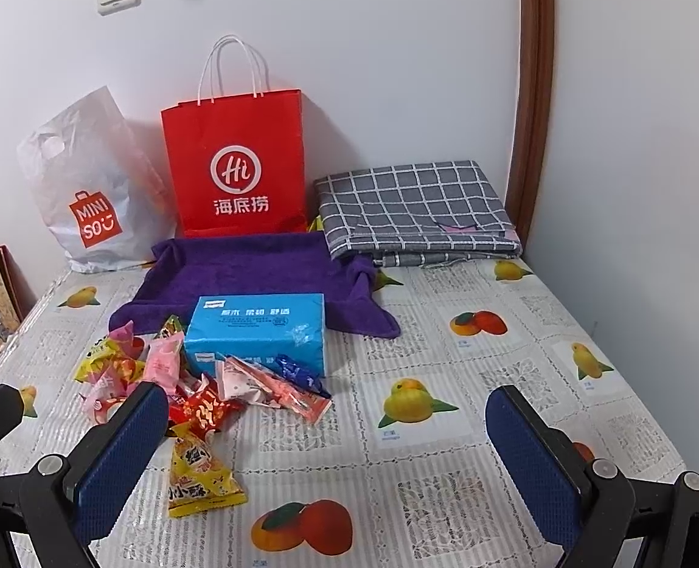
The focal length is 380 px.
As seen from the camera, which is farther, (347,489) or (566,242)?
(566,242)

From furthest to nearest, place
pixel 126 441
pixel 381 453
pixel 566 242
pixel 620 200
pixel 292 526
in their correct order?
pixel 566 242 > pixel 620 200 > pixel 381 453 > pixel 292 526 > pixel 126 441

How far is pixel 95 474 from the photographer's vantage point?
6.2 cm

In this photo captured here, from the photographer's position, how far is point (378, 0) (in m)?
0.54

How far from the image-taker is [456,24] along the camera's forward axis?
22.64 inches

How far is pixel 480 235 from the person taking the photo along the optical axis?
623 mm

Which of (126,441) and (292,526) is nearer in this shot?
(126,441)

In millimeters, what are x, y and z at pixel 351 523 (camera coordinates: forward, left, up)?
(268, -5, -199)

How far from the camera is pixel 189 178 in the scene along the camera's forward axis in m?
0.57

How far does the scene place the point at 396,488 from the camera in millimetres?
296

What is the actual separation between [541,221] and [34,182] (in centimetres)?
102.0

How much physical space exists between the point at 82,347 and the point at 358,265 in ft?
1.38

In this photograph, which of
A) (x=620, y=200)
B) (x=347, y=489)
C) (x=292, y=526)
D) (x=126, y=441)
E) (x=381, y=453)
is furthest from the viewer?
(x=620, y=200)

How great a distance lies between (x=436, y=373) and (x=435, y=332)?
71 millimetres

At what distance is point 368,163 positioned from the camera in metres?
0.72

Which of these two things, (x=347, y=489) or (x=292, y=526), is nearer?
(x=292, y=526)

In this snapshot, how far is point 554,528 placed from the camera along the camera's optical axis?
6.4 centimetres

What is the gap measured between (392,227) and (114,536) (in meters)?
0.57

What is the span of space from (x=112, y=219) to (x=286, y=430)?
0.47 m

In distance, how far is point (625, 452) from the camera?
29.0cm

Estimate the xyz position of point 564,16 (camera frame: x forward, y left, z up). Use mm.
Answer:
(492, -422, 503)

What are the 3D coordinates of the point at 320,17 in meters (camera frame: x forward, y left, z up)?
(0.543, 0.043, 0.472)

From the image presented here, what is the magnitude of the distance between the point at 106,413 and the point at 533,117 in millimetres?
858
